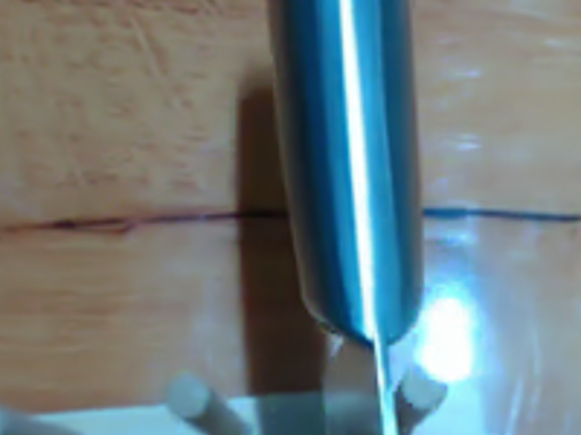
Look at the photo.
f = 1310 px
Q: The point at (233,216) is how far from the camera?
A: 369 mm
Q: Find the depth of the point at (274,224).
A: 367 mm
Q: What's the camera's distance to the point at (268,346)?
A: 359 mm
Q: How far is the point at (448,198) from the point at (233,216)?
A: 59 mm
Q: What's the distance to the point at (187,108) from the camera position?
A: 377 mm
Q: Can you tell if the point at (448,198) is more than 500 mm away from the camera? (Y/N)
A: N
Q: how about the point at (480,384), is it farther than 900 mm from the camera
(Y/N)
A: N
